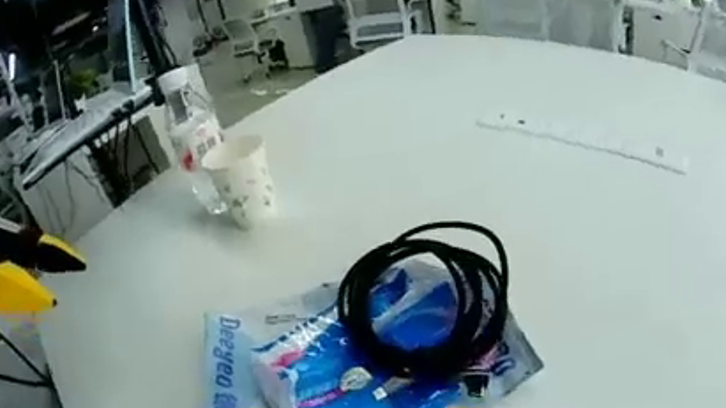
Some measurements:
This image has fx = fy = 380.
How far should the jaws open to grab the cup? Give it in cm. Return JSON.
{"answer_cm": 5.5}
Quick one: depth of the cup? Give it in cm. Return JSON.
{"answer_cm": 35.7}
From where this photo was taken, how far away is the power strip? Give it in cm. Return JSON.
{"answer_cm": 33.6}
